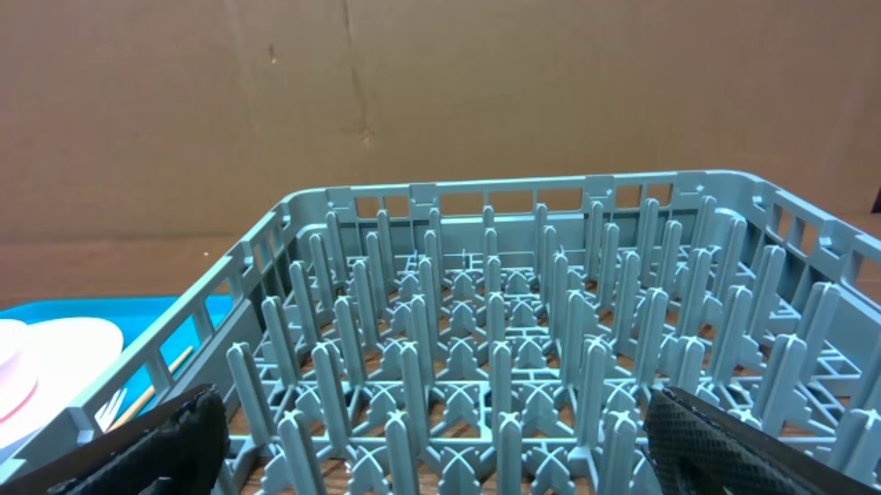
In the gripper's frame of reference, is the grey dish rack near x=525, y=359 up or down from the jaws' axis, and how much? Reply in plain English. The up/down move of the end effector in its own frame that lines it up with the grey dish rack near x=525, y=359 is 169 millimeters down.
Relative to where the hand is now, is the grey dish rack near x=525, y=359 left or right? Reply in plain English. To center on the grey dish rack near x=525, y=359, the arm must translate right.
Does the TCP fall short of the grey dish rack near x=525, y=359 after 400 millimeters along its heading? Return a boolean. false
